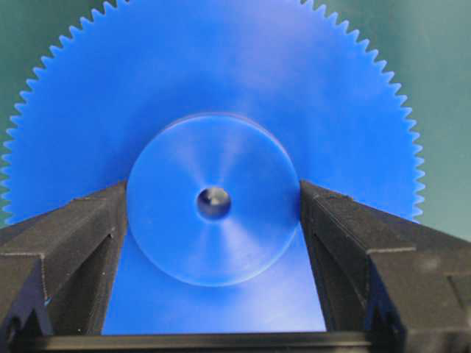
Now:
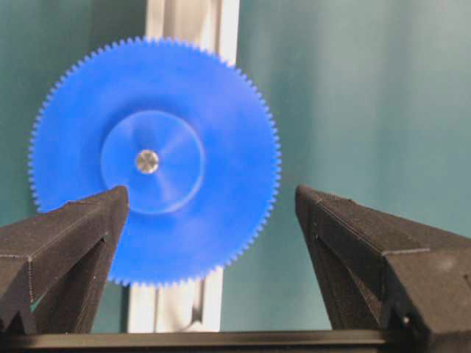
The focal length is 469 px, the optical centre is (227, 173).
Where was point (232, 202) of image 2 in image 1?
hidden
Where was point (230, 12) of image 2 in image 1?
out of view
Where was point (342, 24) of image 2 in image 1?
out of view
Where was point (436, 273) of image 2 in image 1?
on the gripper
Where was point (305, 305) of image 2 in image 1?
hidden
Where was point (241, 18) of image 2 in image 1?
out of view
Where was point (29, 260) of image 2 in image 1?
on the gripper
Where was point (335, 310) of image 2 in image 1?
on the gripper
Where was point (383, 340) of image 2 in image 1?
on the gripper
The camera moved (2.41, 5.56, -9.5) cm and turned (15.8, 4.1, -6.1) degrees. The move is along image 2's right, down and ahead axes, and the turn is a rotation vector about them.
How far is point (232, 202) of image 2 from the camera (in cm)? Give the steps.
Same point in image 1: hidden, so can't triangulate
Estimated depth ≈ 28.7 cm
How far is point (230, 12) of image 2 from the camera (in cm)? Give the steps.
Same point in image 1: out of view, so can't triangulate
Estimated depth ≈ 33.5 cm
